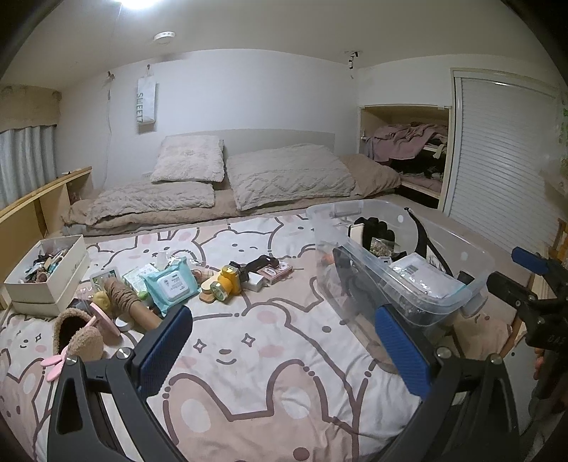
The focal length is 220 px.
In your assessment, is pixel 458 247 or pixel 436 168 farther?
pixel 436 168

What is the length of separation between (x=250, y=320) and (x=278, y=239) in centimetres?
38.8

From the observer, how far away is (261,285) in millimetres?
559

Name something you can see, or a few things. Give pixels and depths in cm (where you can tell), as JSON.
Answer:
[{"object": "small pink box", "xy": [275, 272], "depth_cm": 59.4}, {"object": "bin", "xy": [476, 284]}, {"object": "fuzzy brown slipper", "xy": [76, 334]}, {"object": "white box", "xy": [257, 282], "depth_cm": 54.4}, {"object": "cartoon-bear bedspread", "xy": [227, 372], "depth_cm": 32.5}]

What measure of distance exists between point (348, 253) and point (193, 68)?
4.514ft

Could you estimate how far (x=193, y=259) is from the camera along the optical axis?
2.162ft

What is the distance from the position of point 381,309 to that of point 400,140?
1435 millimetres

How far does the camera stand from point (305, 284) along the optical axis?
567 millimetres

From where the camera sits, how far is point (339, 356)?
36.0 cm

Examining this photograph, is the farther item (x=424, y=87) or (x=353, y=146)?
(x=353, y=146)

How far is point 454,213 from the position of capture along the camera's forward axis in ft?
2.937

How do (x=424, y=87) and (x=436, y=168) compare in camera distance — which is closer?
(x=424, y=87)

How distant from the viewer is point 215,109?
3.622 ft

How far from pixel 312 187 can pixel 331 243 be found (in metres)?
0.730

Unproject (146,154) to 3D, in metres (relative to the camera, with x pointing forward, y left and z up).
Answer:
(1.072, 0.831, 0.551)

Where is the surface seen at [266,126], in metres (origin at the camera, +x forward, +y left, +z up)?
(1.265, 0.099, 0.757)

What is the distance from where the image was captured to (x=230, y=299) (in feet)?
1.689

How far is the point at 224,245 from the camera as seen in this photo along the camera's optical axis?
2.442 feet
